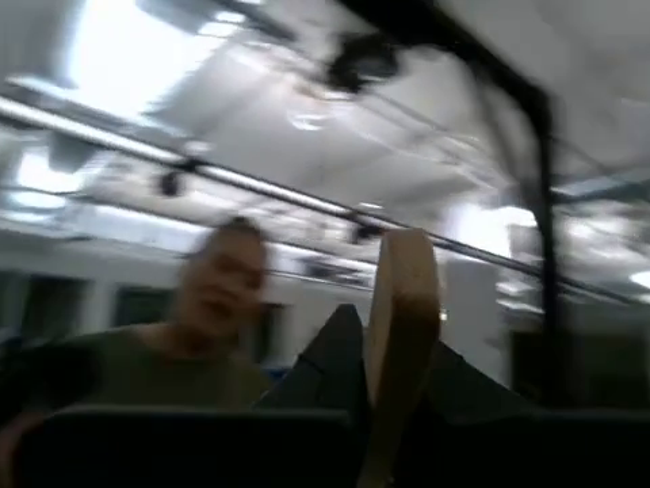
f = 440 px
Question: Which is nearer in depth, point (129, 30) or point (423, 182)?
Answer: point (129, 30)

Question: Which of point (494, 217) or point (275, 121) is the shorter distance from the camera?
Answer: point (275, 121)

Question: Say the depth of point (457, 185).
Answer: 3.22 m

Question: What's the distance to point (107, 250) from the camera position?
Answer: 3.75 m

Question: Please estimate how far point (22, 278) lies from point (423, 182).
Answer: 3.18 m

